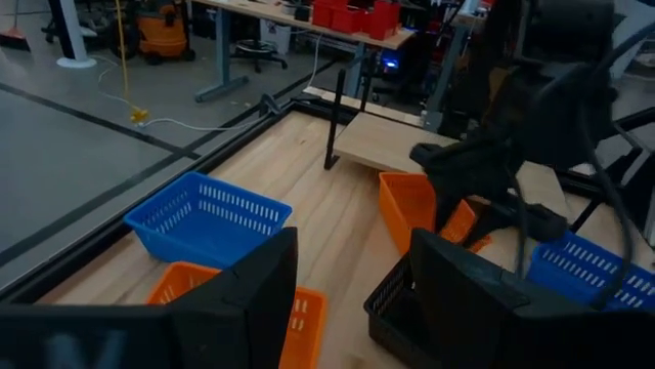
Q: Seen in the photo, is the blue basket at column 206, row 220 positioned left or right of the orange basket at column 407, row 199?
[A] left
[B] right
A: A
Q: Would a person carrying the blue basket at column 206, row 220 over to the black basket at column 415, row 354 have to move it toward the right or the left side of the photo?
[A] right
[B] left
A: A
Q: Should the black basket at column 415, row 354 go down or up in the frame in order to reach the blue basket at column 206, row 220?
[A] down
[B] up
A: B
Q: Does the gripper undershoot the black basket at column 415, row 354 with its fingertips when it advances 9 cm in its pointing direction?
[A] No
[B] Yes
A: B
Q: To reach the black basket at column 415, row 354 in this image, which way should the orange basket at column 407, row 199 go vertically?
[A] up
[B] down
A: B
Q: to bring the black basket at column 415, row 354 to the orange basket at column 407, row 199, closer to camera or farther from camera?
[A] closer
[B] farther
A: B
